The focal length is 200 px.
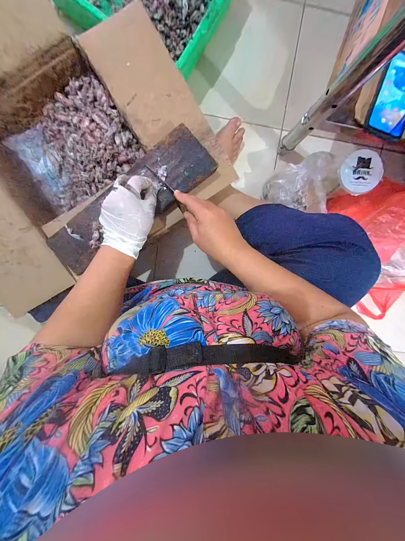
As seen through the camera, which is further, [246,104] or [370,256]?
[246,104]

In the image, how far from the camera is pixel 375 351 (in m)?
0.239

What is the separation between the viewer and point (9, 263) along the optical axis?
39.1 centimetres

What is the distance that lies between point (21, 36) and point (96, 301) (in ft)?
1.517

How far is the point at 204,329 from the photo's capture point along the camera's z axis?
0.243m

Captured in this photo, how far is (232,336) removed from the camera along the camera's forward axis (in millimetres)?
245

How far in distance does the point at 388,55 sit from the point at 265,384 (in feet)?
1.441

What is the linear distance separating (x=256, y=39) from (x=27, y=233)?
0.721 m

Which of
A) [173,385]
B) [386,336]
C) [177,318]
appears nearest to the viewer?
[173,385]

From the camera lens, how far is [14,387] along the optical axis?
0.207 m

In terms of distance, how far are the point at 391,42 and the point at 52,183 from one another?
679 mm

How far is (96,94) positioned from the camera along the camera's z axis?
39.6 centimetres

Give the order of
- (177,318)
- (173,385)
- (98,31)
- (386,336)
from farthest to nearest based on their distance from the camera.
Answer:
(386,336), (98,31), (177,318), (173,385)

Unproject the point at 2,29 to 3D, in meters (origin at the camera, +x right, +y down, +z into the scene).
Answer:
(-0.325, -0.392, 0.326)

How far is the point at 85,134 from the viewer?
0.404m

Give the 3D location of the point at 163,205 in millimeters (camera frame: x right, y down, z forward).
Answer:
(-75, -125, 384)

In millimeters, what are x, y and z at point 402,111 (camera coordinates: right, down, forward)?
(392, -311, 393)

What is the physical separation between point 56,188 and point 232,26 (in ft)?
1.994

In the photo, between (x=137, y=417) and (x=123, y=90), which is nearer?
(x=137, y=417)

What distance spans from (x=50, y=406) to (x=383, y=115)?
680mm

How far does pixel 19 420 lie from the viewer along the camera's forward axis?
159 mm

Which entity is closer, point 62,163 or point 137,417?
point 137,417

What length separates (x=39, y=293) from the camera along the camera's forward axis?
414mm
